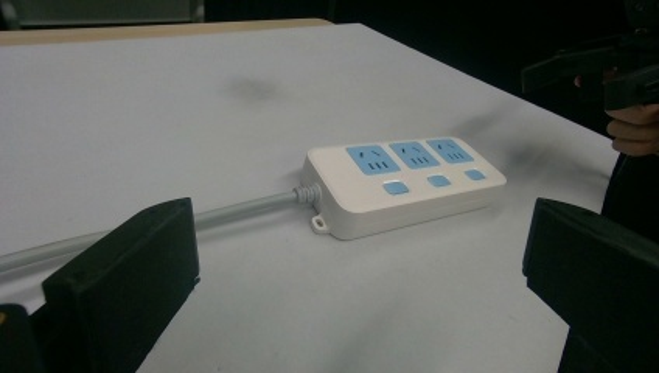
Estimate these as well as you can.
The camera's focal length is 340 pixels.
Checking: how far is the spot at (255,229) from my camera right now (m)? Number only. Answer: 0.221
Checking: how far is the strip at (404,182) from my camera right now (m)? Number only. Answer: 0.247
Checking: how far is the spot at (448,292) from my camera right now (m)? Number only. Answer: 0.217
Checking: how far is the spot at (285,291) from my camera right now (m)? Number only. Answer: 0.192
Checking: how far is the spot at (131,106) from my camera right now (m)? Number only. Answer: 0.293
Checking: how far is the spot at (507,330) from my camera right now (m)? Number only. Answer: 0.205
